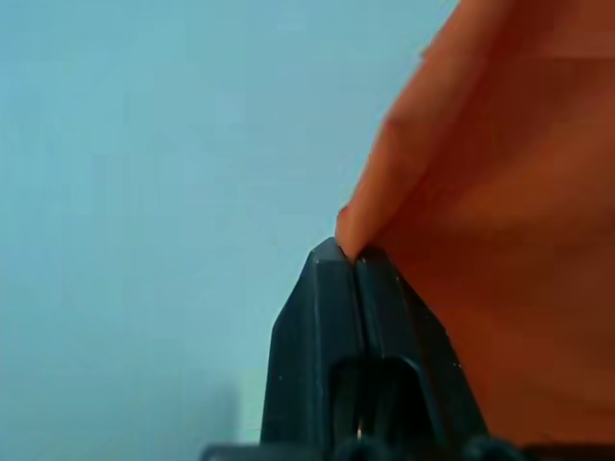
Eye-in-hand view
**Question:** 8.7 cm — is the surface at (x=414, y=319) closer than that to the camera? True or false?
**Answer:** true

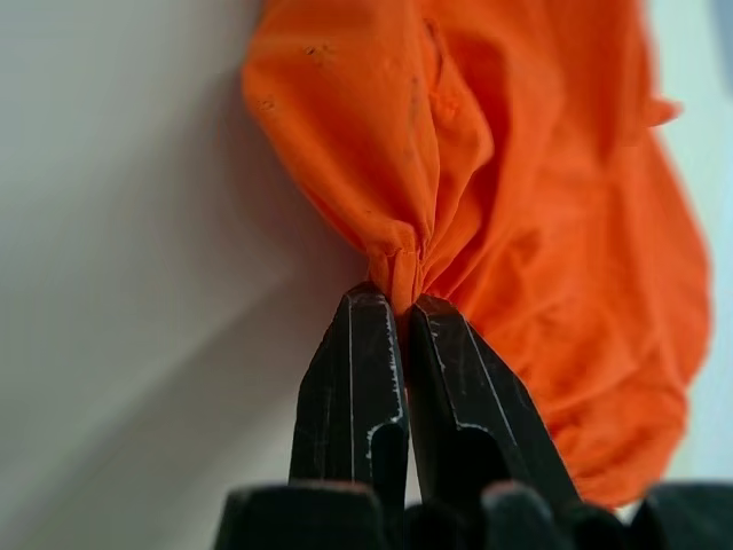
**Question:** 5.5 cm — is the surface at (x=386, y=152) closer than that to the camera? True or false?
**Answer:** false

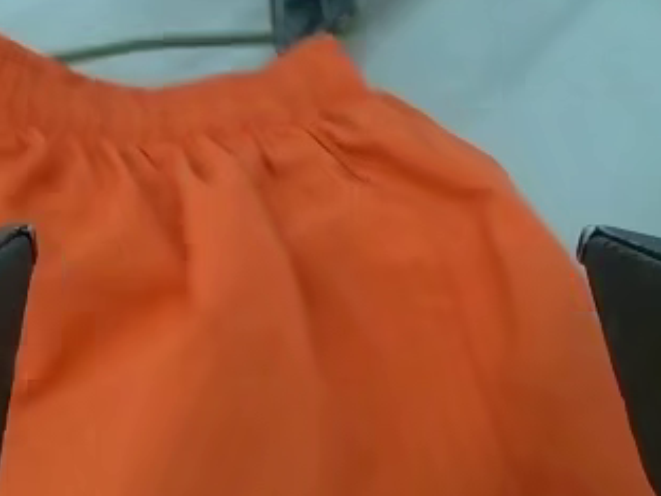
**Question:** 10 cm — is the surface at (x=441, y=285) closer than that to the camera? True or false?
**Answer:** false

